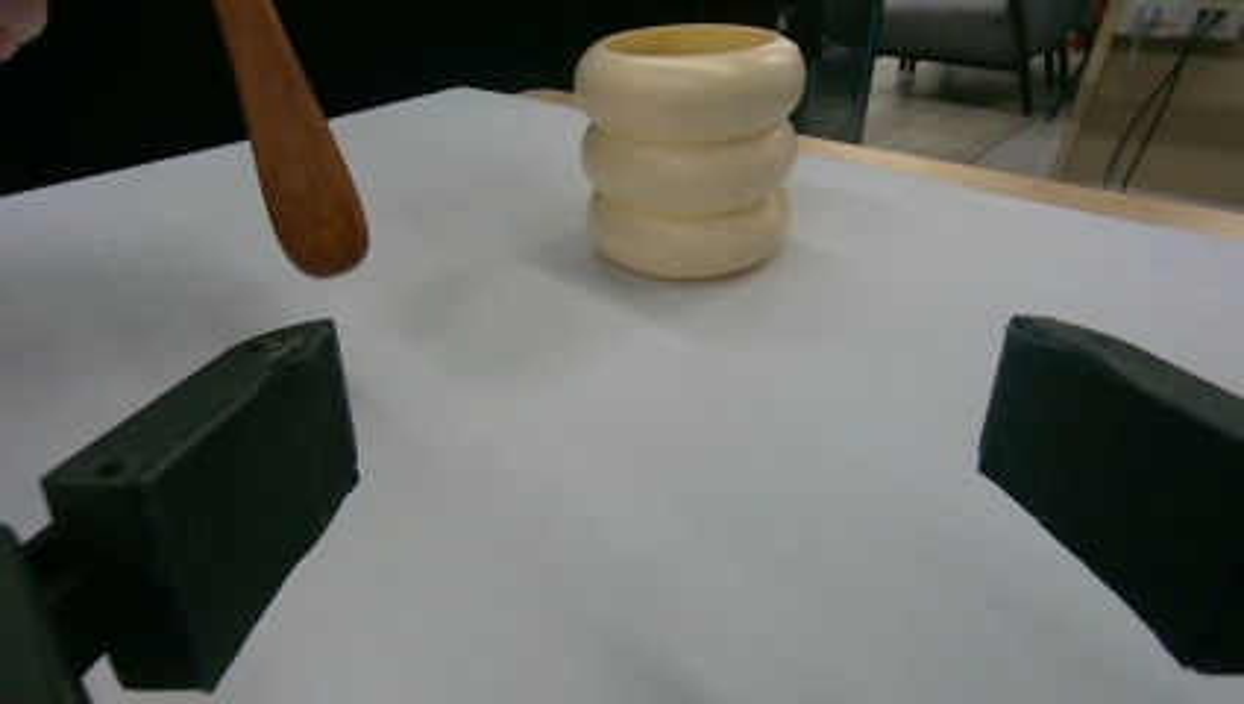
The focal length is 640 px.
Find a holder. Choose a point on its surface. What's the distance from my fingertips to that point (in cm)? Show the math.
Where the fingertips would meet: at (671, 389), depth: about 11.2 cm
Holder: at (690, 145), depth: about 26.7 cm
Ahead = object depth - fingertip depth = 26.7 - 11.2 = 15.5 cm
Right of the fingertips: about 2.1 cm
Down from the fingertips: about -9.3 cm
Distance = sqrt(ahead^2 + right^2 + down^2) = sqrt(15.5^2 + 2.1^2 + (-9.3)^2) = 18.2 cm
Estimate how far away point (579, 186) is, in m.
0.418
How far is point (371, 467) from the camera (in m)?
0.213
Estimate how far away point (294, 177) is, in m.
0.202
